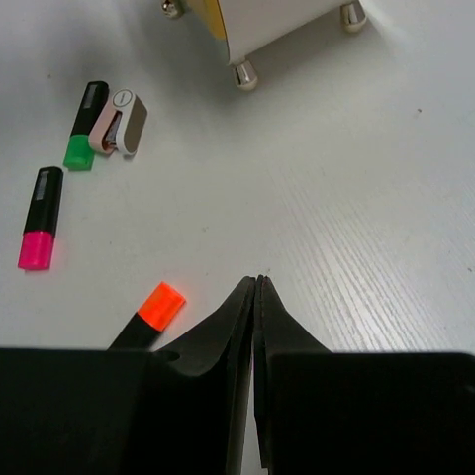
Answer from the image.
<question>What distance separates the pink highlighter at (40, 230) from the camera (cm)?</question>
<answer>about 35.6 centimetres</answer>
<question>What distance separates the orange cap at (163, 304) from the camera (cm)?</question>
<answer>about 31.5 centimetres</answer>
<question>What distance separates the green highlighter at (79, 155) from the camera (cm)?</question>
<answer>about 38.0 centimetres</answer>
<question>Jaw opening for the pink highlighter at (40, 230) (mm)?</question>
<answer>about 25 millimetres</answer>
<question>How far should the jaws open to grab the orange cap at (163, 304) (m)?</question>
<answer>about 0.033 metres</answer>
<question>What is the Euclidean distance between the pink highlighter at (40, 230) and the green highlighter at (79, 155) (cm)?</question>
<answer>about 8.2 centimetres</answer>
